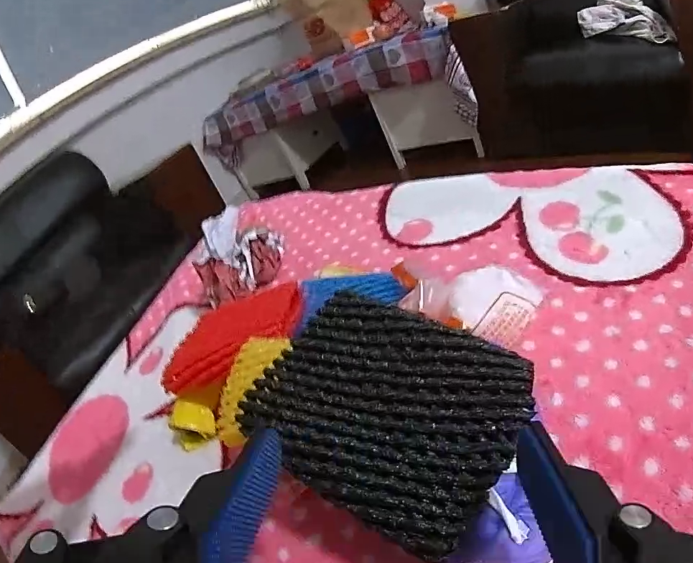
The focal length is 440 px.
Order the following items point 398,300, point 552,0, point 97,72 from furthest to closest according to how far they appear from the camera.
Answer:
point 97,72 > point 552,0 > point 398,300

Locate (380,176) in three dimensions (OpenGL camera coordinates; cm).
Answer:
(13.9, 44.4, -182.8)

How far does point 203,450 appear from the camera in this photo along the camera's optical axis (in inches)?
9.85

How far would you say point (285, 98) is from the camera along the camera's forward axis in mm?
1757

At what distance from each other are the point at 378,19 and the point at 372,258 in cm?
200.9

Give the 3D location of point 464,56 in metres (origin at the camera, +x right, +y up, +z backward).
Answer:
(0.364, 0.747, -1.280)

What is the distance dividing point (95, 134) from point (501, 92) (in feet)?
5.252

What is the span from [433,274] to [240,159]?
2.059 m

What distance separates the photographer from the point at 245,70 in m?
2.234

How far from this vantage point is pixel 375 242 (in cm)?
35.1

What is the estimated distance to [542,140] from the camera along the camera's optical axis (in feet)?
4.393

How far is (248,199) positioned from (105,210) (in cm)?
103.8

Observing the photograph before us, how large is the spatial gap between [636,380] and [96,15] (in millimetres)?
2236

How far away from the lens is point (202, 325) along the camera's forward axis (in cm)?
28.1

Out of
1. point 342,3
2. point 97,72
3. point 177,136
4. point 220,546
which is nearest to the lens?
point 220,546

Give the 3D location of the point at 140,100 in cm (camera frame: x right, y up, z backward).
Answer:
(-95.9, 83.6, -175.2)

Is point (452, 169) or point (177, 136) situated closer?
point (452, 169)

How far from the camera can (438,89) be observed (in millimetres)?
1469

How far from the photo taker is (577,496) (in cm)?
7.2

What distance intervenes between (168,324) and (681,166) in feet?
1.497

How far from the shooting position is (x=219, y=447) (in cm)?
24.6
